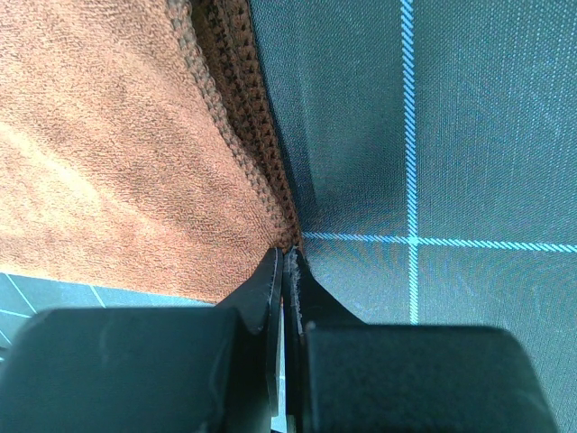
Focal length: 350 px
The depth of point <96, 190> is 16 cm.
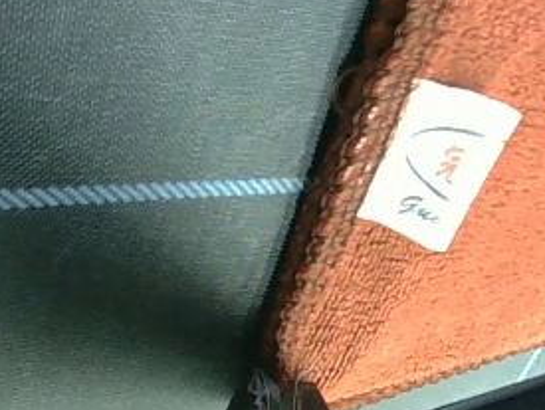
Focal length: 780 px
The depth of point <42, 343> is 11 cm.
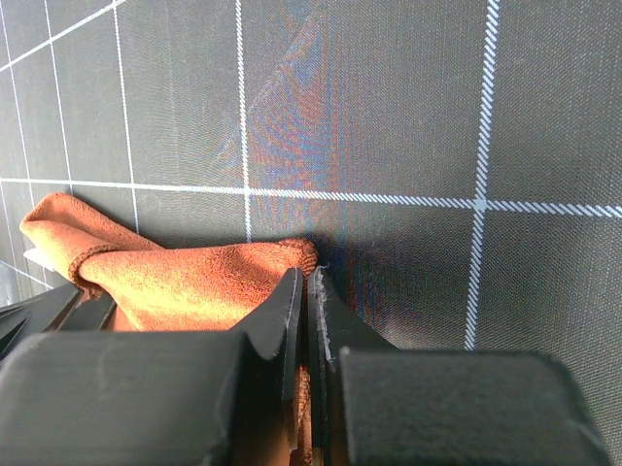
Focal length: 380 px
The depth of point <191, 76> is 19 cm.
